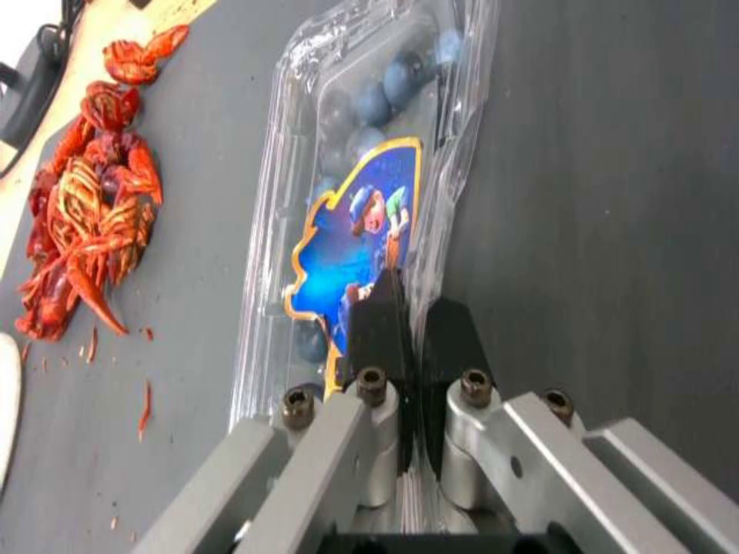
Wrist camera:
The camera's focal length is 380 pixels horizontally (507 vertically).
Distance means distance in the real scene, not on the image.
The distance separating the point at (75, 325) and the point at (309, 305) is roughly 26.5 cm.
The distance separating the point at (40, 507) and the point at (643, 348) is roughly 37.5 cm.
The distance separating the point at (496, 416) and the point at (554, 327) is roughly 5.3 cm.
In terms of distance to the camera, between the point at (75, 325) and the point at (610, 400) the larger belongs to the point at (75, 325).
